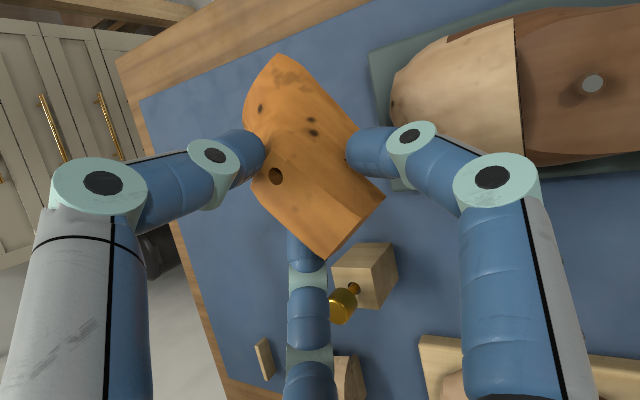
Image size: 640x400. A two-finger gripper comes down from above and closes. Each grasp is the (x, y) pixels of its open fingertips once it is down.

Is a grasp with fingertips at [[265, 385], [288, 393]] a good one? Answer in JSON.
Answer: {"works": false, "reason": "misses"}

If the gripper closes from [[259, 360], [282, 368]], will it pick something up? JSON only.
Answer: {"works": true}

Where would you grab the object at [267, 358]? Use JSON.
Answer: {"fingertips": [[253, 354], [286, 362]]}

